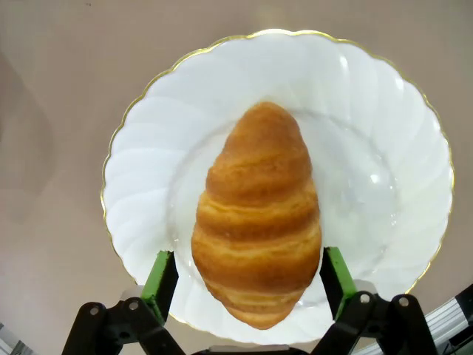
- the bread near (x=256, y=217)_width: 2.4 inches
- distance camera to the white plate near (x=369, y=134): 4.8 inches
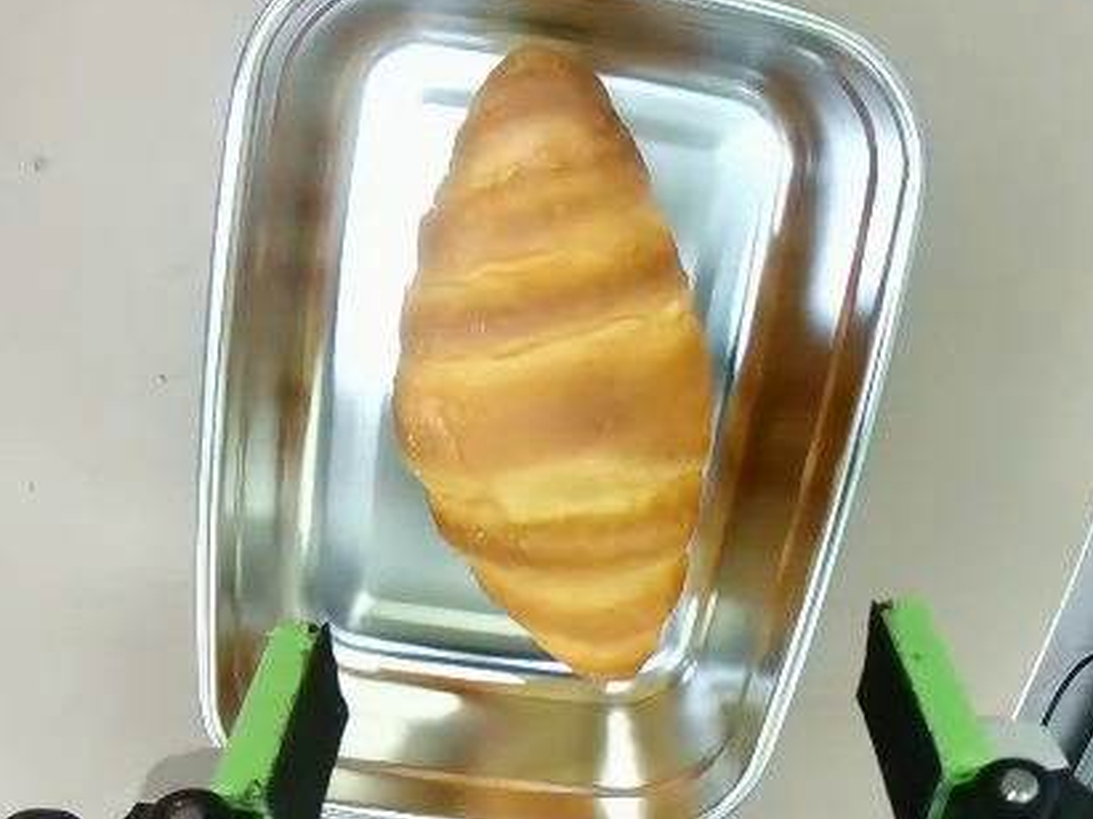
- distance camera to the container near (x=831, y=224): 7.6 inches
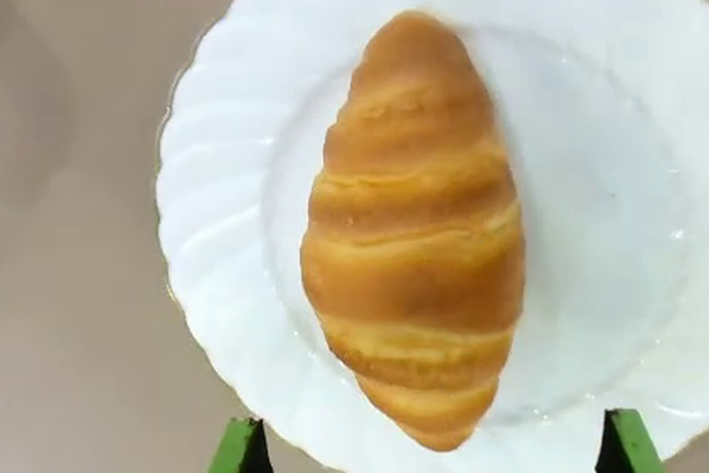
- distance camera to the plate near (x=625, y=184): 7.1 inches
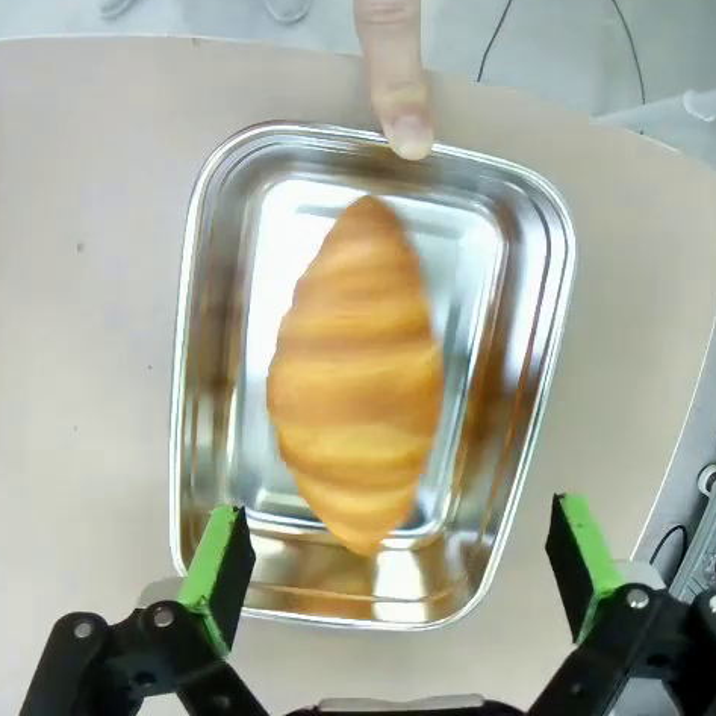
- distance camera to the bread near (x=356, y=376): 7.2 inches
